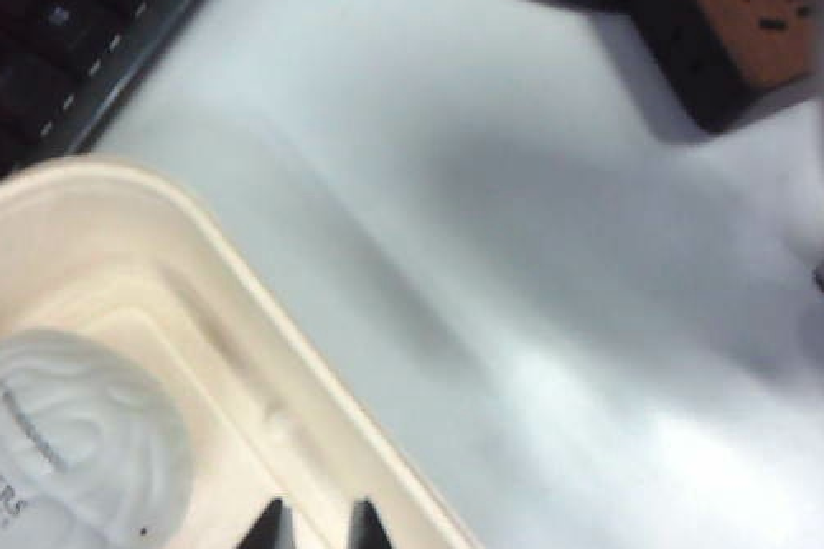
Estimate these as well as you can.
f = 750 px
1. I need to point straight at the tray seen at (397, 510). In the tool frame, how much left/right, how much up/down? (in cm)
right 0.9 cm and down 8.4 cm
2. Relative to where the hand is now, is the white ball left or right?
left
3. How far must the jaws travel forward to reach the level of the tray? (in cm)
approx. 7.0 cm
